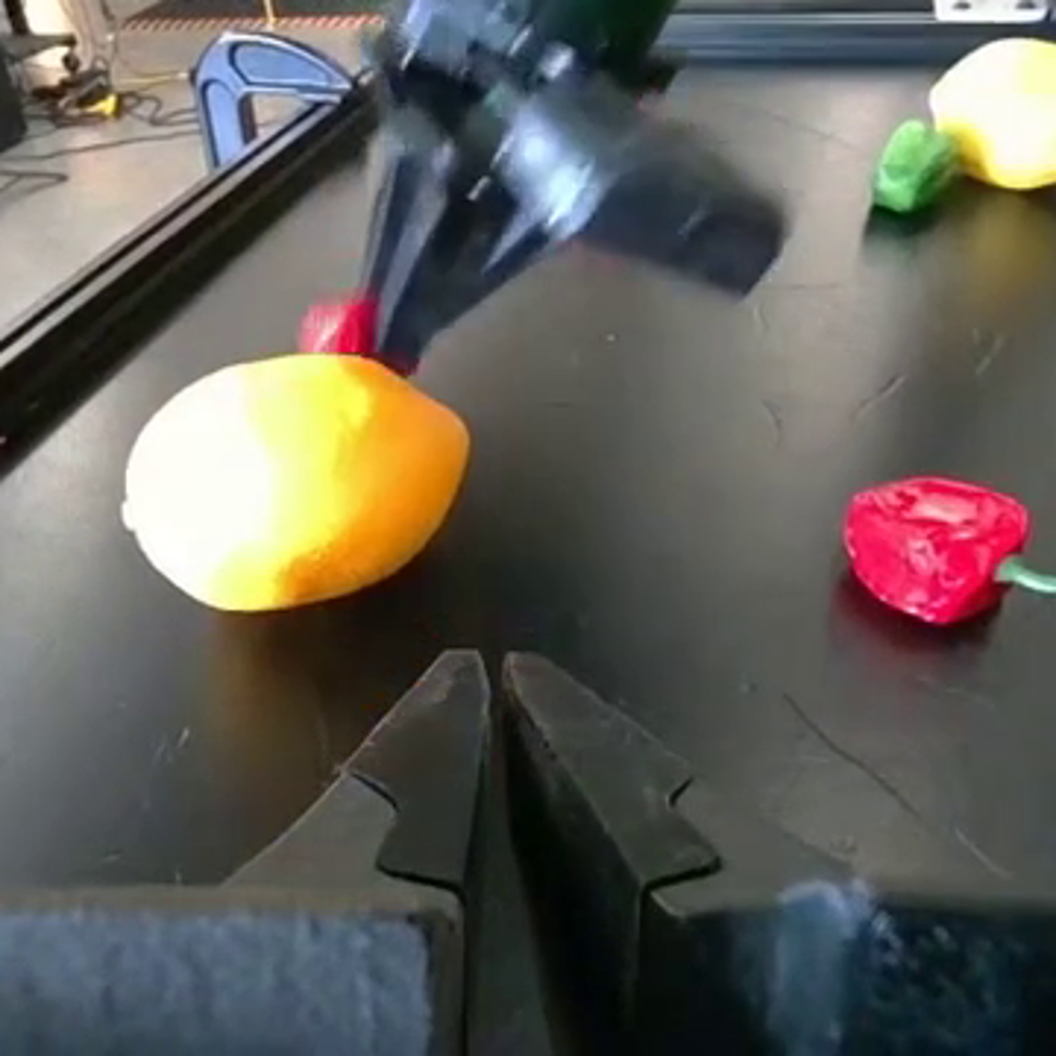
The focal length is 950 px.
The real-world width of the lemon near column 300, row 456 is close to 75 mm.
